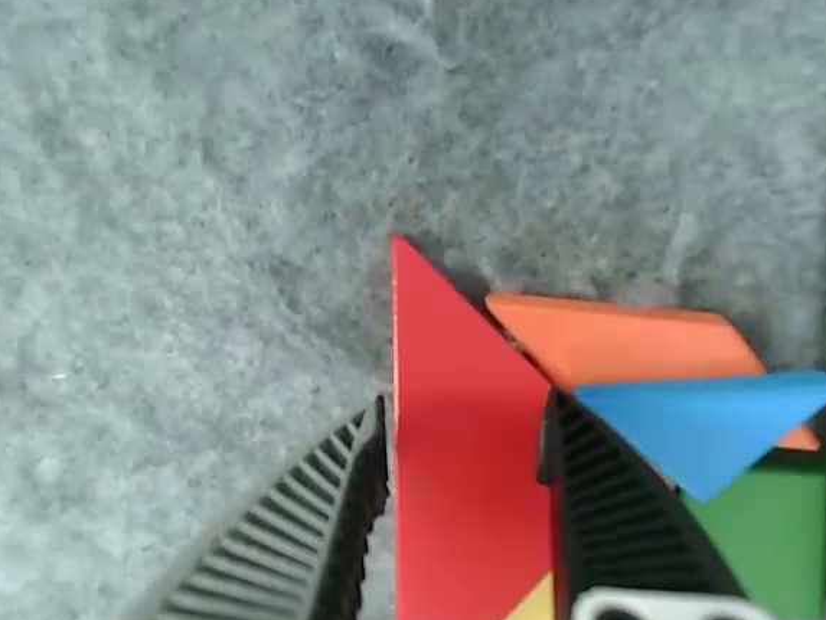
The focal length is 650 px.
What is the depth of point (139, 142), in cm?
12.5
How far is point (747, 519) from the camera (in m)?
0.138
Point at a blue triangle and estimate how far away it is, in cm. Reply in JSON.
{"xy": [704, 431], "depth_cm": 13.0}
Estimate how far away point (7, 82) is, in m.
0.122
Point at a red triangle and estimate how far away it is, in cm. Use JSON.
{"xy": [470, 398], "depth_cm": 13.1}
